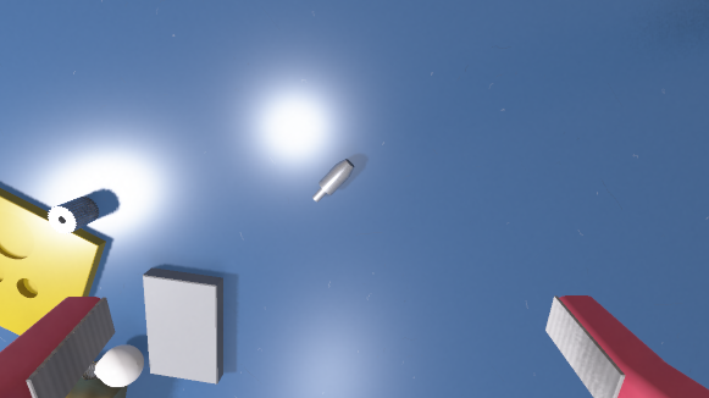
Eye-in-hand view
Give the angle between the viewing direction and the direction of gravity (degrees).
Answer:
18
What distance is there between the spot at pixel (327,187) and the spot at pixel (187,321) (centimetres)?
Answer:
15.3
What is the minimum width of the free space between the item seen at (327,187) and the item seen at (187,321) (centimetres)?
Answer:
9.8
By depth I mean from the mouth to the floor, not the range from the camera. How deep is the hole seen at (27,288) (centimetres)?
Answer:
0.6
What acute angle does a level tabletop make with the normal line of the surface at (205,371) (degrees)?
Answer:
90
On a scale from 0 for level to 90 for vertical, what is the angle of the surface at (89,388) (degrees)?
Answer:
90
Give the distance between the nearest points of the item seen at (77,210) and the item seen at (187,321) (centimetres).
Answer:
5.3
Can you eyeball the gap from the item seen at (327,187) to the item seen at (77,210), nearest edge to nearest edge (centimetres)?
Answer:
16.2
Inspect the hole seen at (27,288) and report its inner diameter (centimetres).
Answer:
1.8
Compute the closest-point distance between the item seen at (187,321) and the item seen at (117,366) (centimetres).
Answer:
0.6
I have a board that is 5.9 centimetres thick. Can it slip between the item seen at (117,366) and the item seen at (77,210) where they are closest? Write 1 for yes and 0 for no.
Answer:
1
